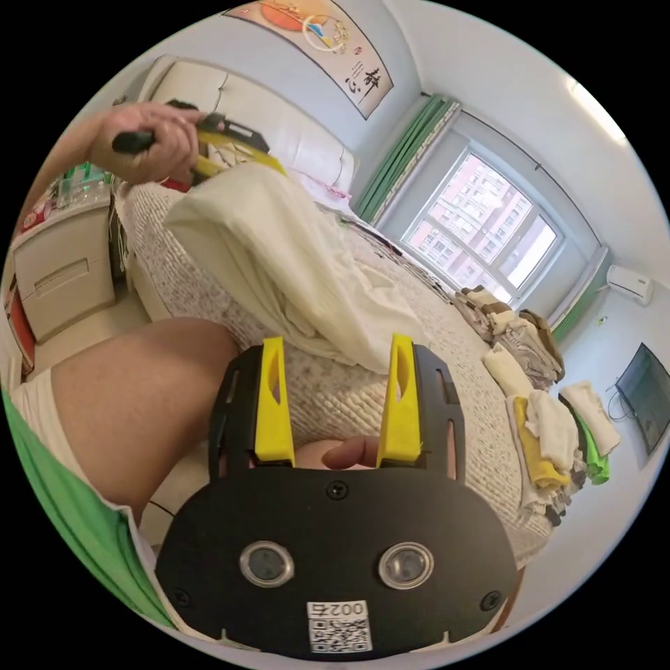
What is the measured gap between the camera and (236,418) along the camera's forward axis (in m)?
0.067

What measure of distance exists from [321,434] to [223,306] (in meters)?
0.238

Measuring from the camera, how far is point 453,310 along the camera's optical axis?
3.275ft

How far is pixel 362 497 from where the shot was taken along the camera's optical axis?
0.043 m

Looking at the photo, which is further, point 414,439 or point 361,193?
point 361,193

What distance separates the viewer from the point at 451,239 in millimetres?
2275

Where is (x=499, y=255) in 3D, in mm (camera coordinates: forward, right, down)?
(2012, 2257, -1192)

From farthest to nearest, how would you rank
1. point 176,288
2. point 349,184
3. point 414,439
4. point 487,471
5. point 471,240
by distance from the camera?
point 471,240 > point 349,184 > point 176,288 > point 487,471 > point 414,439

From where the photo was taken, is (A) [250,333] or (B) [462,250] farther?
(B) [462,250]

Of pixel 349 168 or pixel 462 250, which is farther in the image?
pixel 462 250

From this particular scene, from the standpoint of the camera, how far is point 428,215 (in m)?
2.255

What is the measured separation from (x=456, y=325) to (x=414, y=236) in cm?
233.3

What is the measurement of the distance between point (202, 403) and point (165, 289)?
0.282m

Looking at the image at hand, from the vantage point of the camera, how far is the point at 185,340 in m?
0.201

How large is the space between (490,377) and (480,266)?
256.1cm

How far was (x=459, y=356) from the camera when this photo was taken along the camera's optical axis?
0.504 m

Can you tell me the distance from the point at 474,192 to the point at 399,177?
42.29 inches

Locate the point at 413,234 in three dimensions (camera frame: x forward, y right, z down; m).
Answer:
(2.482, 1.108, -1.550)

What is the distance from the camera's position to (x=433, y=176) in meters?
1.840

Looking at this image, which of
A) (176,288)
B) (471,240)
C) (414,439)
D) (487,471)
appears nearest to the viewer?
(414,439)

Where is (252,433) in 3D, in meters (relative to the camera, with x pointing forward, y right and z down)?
(0.064, -0.031, 0.034)

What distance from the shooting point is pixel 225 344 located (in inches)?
9.56

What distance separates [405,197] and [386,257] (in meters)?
1.916
